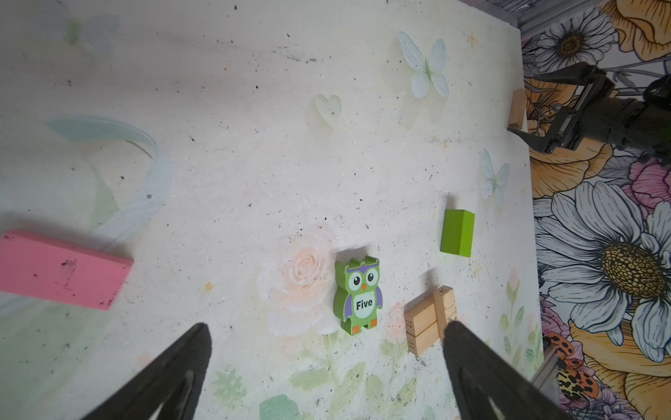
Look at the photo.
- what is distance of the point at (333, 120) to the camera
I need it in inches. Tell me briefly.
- Measured from the camera, the point at (333, 120) is 10.1 in away.
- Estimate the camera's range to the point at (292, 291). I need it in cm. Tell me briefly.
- Relative to the camera, the point at (292, 291) sits at a depth of 23.6 cm.
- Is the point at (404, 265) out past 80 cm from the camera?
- nope
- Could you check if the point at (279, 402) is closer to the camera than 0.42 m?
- yep
